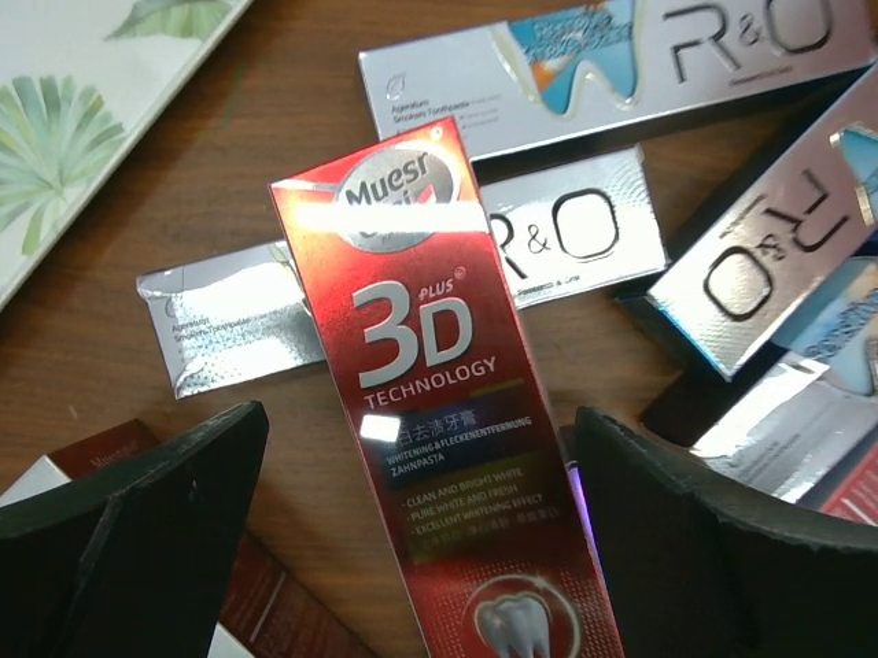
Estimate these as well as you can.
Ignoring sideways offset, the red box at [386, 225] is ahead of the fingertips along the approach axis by 4.1 centimetres.
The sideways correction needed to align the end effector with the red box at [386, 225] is 0.9 centimetres left.
